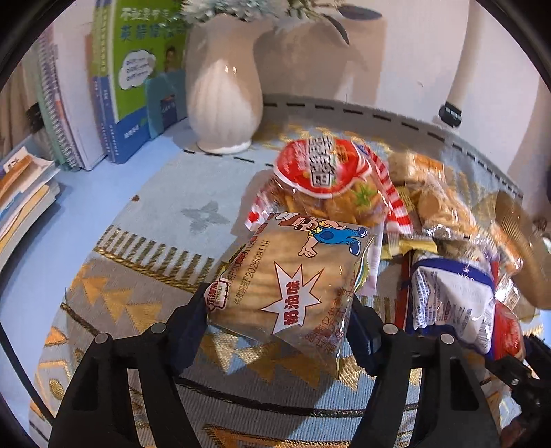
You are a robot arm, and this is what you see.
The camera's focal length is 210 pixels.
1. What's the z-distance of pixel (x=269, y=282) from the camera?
9.7 cm from the camera.
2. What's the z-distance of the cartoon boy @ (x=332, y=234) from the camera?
11.4 cm from the camera.
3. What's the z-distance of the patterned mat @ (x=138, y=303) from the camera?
11.5 cm from the camera.
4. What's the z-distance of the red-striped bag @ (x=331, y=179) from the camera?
14.7 cm from the camera.
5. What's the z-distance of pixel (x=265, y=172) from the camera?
23.1 cm from the camera.
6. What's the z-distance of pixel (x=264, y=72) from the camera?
26.7 cm from the camera.
